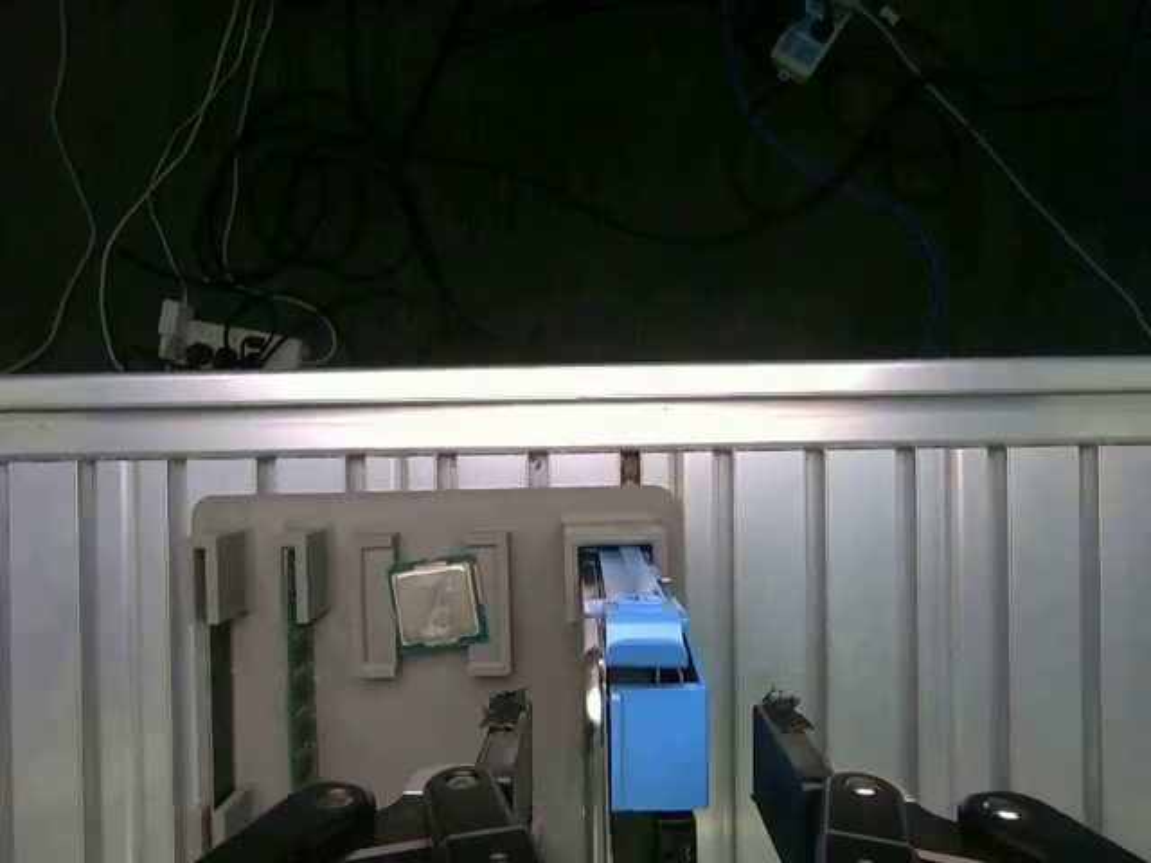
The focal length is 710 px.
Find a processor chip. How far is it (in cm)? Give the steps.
Pixel: (437, 597)
Edge pixels: (432, 559), (443, 648)
Span in the image = √((443 − 432)² + (648 − 559)²) = 90 px
True span ≈ 3.7 cm
Distance from the camera = focal length × true span / span in the image = 710 × 3.7 / 90 = 29.2 cm
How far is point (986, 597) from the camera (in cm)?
30.6
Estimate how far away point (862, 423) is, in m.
0.307
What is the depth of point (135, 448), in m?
0.309
